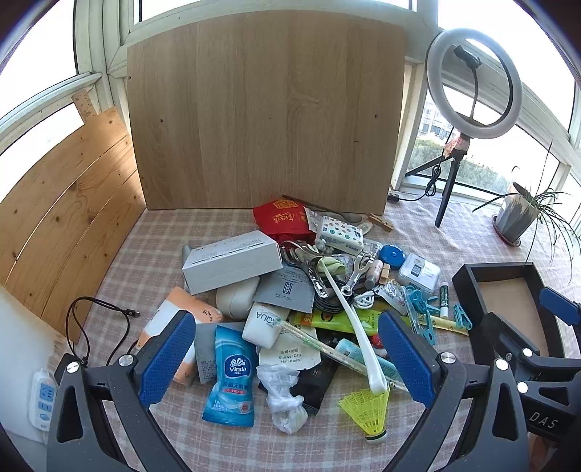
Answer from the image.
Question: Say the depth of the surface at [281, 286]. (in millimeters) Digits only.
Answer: 284

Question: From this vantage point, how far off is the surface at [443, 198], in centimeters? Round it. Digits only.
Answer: 41

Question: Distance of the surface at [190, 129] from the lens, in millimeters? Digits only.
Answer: 359

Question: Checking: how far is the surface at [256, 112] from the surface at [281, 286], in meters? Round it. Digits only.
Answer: 0.30

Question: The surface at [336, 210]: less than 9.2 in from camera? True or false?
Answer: false

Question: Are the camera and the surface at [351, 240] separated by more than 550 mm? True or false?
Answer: false

